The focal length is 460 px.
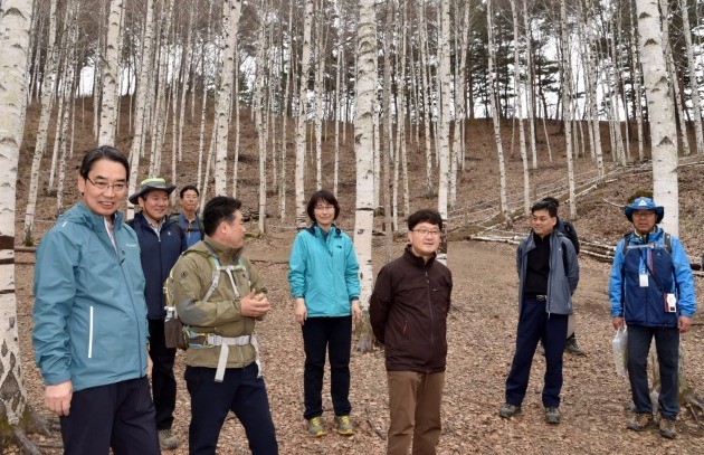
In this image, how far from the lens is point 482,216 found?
67.6ft

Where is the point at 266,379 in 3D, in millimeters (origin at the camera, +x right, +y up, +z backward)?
(-1043, -1855, -5648)

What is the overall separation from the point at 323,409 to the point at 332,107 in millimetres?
42701

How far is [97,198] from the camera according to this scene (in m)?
2.43

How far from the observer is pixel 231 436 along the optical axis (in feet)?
14.0

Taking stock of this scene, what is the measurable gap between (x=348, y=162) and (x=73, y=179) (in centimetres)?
1668

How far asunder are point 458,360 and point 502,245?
10.2 meters

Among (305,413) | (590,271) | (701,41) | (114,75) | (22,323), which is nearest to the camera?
(305,413)

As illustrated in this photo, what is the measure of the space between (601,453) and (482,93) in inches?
1655

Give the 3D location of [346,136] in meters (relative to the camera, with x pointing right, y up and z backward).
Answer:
(-0.41, 7.36, -37.62)

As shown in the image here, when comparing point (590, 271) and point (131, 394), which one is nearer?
point (131, 394)

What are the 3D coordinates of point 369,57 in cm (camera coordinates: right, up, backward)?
(25, 245, -667)

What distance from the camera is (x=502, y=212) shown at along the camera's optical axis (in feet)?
61.6

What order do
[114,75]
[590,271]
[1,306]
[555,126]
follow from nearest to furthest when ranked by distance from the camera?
[1,306] < [114,75] < [590,271] < [555,126]

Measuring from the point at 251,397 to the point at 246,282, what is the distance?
2.36 ft

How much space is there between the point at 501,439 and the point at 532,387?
4.79 feet

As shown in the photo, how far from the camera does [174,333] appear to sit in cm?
289

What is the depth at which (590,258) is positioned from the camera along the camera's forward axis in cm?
1375

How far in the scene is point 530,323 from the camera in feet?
16.1

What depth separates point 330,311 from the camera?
4.17 m

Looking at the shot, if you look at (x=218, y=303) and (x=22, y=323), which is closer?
(x=218, y=303)

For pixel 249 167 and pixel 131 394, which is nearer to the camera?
pixel 131 394

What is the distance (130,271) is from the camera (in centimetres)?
255
